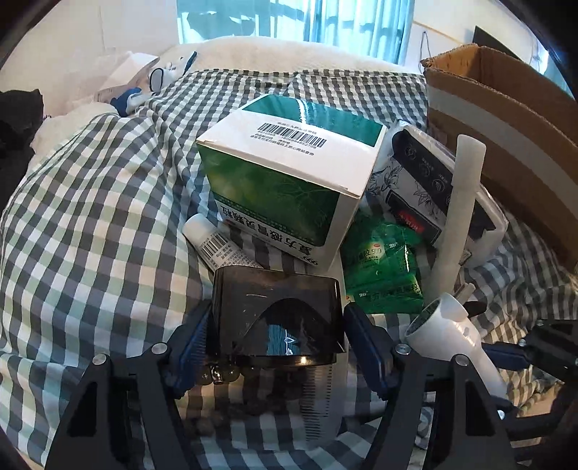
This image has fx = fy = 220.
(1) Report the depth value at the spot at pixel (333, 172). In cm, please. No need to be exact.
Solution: 9 centimeters.
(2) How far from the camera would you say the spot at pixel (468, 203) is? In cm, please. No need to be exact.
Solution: 10 centimeters.
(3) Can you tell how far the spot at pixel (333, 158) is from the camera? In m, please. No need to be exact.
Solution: 0.09 meters.
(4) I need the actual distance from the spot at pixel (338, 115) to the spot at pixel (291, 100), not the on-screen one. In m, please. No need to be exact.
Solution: 0.04 meters.
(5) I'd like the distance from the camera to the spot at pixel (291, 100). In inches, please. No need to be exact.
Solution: 5 inches.
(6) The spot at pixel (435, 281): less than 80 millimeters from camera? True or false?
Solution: False.
